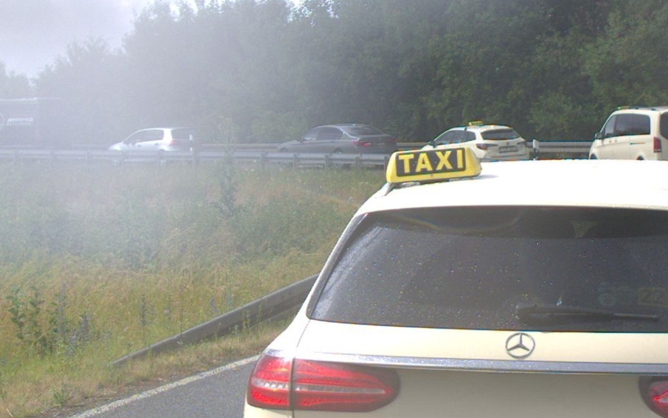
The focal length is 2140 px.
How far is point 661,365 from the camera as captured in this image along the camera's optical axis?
5621mm

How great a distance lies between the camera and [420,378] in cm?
567

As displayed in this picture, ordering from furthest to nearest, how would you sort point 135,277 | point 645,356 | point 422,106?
point 422,106 → point 135,277 → point 645,356

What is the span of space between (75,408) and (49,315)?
294 inches

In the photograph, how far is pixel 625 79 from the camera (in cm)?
7148

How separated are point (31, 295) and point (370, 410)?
57.5 feet

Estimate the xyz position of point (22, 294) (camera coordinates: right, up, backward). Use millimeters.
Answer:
(-3360, -914, -22964)

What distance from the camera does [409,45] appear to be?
254 ft

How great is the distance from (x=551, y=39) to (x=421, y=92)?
599 cm

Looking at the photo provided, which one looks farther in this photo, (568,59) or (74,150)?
(74,150)

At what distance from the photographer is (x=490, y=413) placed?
5.75 metres

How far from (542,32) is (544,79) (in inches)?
64.2

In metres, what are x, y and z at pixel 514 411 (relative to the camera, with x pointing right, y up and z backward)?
(0.48, -0.53, -5.72)

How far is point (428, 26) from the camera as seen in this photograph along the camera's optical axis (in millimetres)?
77238

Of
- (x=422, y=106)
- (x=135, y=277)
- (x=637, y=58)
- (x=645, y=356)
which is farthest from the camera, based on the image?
(x=422, y=106)

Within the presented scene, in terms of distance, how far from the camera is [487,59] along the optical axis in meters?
73.2

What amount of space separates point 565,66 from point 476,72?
10.5 feet

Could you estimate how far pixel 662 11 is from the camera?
2867 inches

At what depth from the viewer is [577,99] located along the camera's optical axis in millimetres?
71420

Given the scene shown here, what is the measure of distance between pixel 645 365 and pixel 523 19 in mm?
68424

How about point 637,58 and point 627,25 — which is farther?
point 627,25

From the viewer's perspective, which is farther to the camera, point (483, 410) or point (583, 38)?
point (583, 38)

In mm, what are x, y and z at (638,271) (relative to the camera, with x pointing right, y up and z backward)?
(832, -168, -5887)
